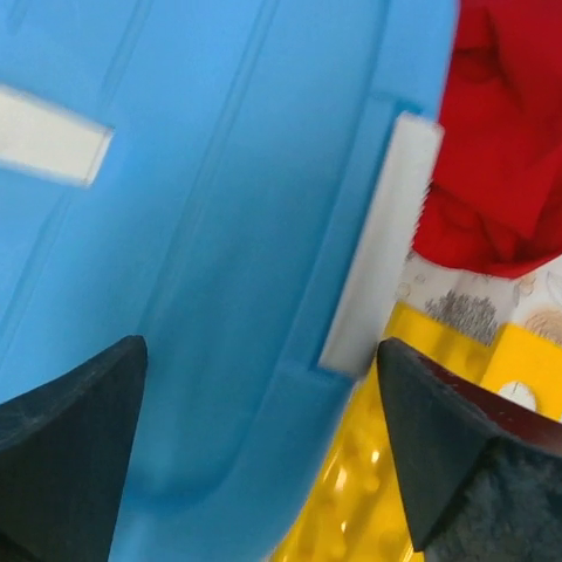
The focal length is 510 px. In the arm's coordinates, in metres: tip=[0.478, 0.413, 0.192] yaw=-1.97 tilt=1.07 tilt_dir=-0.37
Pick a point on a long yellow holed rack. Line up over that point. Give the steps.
Long yellow holed rack: at (350, 527)
Spot straight below the gripper: (261, 349)
Error right in the image ≈ 0.041 m
Error up in the image ≈ -0.092 m
Image right, in the arm's axes = (cos(yaw), sin(yaw)) = (cos(-1.97), sin(-1.97)) = (-0.389, -0.921)
Image up, in the arm's axes = (-sin(yaw), cos(yaw)) = (0.921, -0.389)
Move = error right × image right + error up × image up = 0.041 × (-0.389, -0.921) + (-0.092) × (0.921, -0.389) = (-0.101, -0.002) m
Goal = tip + move = (0.478, 0.413) + (-0.101, -0.002) = (0.377, 0.411) m
Length of the move = √((-0.101)² + (-0.002)²) = 0.101 m
Already lined up (within 0.02 m)? 0.101 ≥ 0.02, so no
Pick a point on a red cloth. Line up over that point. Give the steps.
Red cloth: at (556, 59)
Spot straight below the gripper: (261, 349)
Error right in the image ≈ 0.154 m
Error up in the image ≈ 0.163 m
Image right, in the arm's axes = (cos(yaw), sin(yaw)) = (cos(-1.97), sin(-1.97)) = (-0.389, -0.921)
Image up, in the arm's axes = (-sin(yaw), cos(yaw)) = (0.921, -0.389)
Move = error right × image right + error up × image up = 0.154 × (-0.389, -0.921) + 0.163 × (0.921, -0.389) = (0.090, -0.205) m
Goal = tip + move = (0.478, 0.413) + (0.090, -0.205) = (0.568, 0.208) m
Length of the move = √(0.090² + (-0.205)²) = 0.224 m
Already lined up (within 0.02 m)? 0.224 ≥ 0.02, so no
